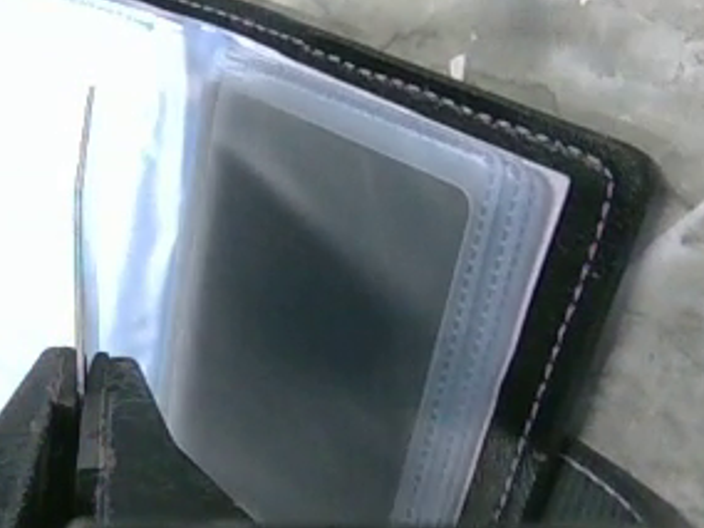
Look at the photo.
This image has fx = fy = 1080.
Operator: Distance from camera to point column 278, row 382 minus distance to point column 202, row 484: what is it? A rough figure will do. Reply in plain English.
Robot: Subtracting the depth of point column 202, row 484 from that of point column 278, row 382 gives 8 cm.
Operator: Give me the direct distance from point column 677, row 115 to point column 97, row 264. A rough figure will do. Reply in plain English.
Robot: Measured in 3D, the distance from point column 677, row 115 to point column 97, row 264 is 11 cm.
Operator: Does point column 677, row 115 appear deeper in the image than point column 365, row 184?
Robot: No.
Operator: What is the direct line distance between point column 184, row 425 and point column 199, row 499? A rough figure will do. Reply in plain English.
Robot: The segment joining point column 184, row 425 and point column 199, row 499 has a length of 11 cm.
Operator: Determine whether point column 184, row 425 or point column 199, row 499 is closer to the camera. Reply in plain English.
Robot: The nearer to the camera, of point column 184, row 425 and point column 199, row 499, is point column 199, row 499.
Operator: What's the range from the camera to point column 97, row 264? A rough figure will do. Reply in plain English.
Robot: From where the picture was taken, point column 97, row 264 is about 20 cm away.
